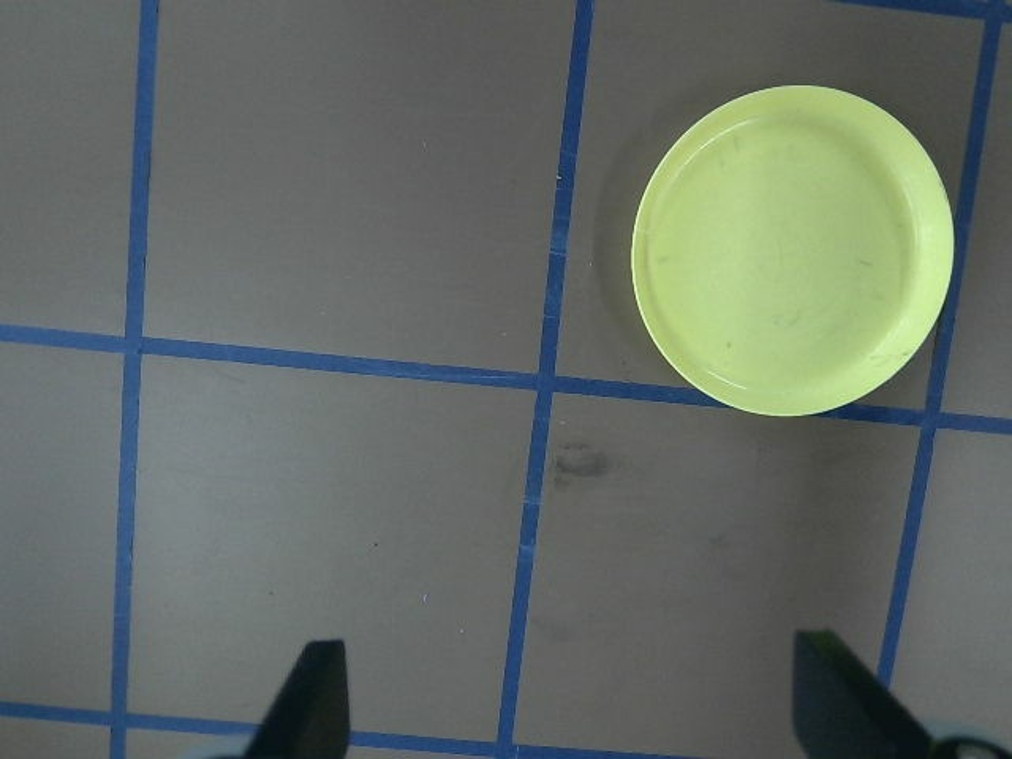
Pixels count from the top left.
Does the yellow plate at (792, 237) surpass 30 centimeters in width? nope
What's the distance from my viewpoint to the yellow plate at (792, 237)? 42.9 centimeters
